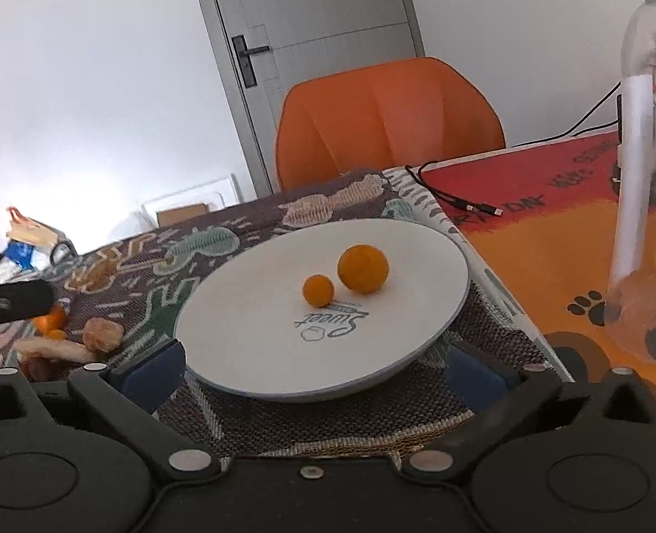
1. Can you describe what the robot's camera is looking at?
A white oval plate with two round orange fruits sits on a patterned cloth, with the gripper's dark jaws in the foreground. More small items lie on the cloth to the left, and a clear plastic bottle stands on a colourful surface to the right. Behind them are a chair, a white wall and a door.
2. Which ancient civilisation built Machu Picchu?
The Inca
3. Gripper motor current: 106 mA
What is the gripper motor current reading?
106 mA
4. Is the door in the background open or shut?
It looks shut.
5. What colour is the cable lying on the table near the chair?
The cable is black.
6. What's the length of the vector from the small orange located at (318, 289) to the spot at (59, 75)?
1.896 meters.
